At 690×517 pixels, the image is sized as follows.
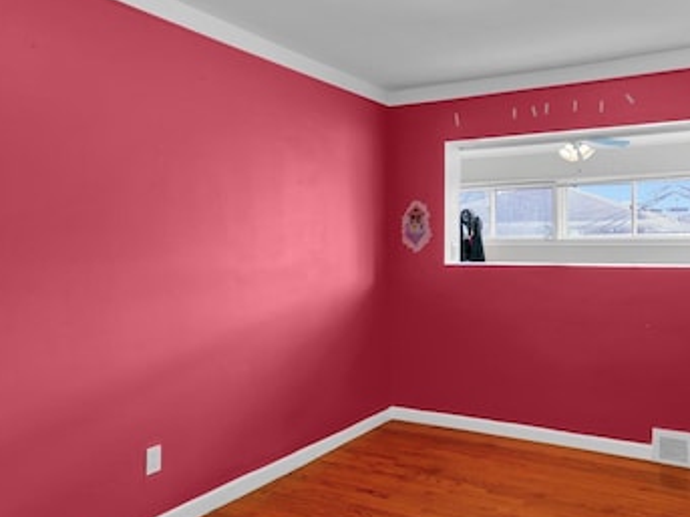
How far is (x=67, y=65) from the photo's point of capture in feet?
8.37

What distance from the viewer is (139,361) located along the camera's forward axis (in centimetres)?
284

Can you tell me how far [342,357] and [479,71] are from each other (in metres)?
2.07

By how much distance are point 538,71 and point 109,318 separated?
9.14 ft

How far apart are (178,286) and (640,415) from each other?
2672 mm

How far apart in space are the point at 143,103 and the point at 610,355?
2.88 m

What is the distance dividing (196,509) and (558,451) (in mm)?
2069

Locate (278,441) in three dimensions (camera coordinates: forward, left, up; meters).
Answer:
(3.51, 0.34, -1.02)

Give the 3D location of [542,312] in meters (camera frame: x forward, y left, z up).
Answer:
(3.71, -1.29, -0.35)

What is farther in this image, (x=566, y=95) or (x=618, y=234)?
(x=618, y=234)

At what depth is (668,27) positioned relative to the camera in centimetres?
278

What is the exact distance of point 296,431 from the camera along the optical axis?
3.63m

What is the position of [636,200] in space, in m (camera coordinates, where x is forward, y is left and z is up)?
(6.40, -3.39, 0.68)

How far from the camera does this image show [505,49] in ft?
10.7

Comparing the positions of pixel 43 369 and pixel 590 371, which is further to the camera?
pixel 590 371

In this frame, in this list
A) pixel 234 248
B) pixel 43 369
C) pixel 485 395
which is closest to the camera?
pixel 43 369

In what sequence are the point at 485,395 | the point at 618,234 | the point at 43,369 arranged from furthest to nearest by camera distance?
the point at 618,234 → the point at 485,395 → the point at 43,369

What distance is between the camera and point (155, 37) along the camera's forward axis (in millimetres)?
2866

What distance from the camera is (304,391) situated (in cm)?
370

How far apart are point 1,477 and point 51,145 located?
1218 millimetres

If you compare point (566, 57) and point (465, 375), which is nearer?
point (566, 57)

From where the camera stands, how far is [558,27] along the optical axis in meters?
2.87

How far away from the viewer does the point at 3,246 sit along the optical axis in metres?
2.38
